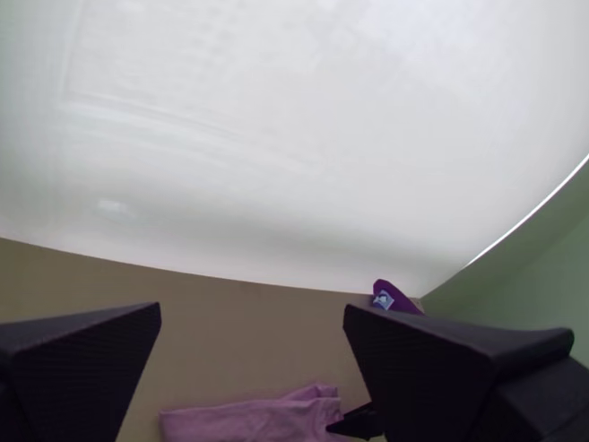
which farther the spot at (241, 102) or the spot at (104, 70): the spot at (241, 102)
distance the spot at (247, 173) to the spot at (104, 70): 243 millimetres
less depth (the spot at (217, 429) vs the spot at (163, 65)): the spot at (163, 65)
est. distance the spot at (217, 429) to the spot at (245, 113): 445 millimetres
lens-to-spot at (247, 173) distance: 436 millimetres
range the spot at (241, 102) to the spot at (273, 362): 429 millimetres
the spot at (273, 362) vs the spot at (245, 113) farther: the spot at (273, 362)
